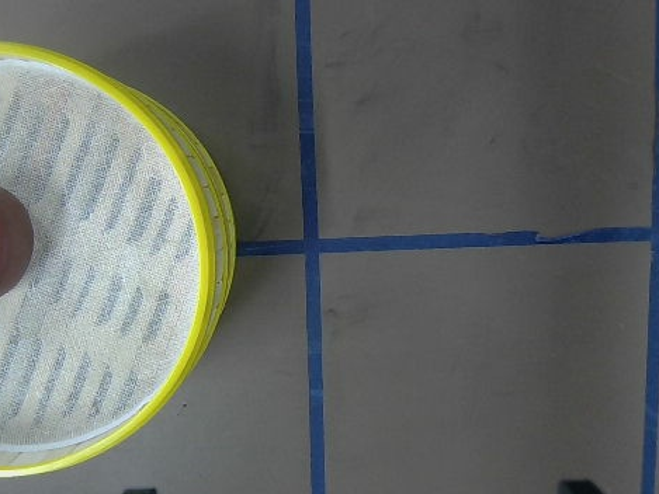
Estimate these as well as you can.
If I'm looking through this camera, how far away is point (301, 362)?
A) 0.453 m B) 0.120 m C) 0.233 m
A)
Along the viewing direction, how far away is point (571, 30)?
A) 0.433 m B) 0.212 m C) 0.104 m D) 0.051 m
A)
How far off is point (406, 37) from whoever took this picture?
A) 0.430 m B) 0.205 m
A)
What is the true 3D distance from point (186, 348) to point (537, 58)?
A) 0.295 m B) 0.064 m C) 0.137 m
A)
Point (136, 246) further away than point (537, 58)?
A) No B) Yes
A)
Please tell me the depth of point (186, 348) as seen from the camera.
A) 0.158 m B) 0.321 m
B)
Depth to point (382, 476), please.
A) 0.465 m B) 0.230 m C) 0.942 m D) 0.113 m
A)
